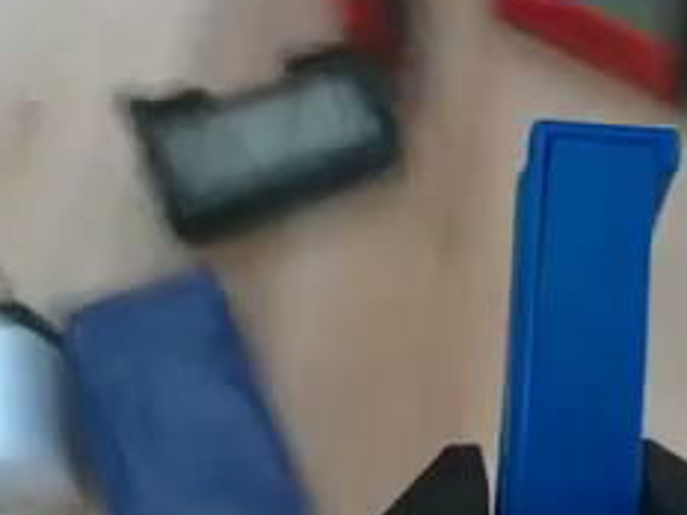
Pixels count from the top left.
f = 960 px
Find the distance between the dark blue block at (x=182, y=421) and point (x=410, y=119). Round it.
Approximately 10 cm.
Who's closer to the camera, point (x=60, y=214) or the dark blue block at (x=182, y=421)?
The dark blue block at (x=182, y=421), it seems.
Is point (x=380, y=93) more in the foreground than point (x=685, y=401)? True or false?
false
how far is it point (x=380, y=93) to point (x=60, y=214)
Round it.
Roughly 8 cm.
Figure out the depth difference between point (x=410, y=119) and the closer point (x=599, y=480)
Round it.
Roughly 17 cm.
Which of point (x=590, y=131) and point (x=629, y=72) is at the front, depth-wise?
It looks like point (x=590, y=131) is nearer.
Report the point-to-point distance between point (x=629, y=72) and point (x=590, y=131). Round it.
Somewhere around 17 cm.
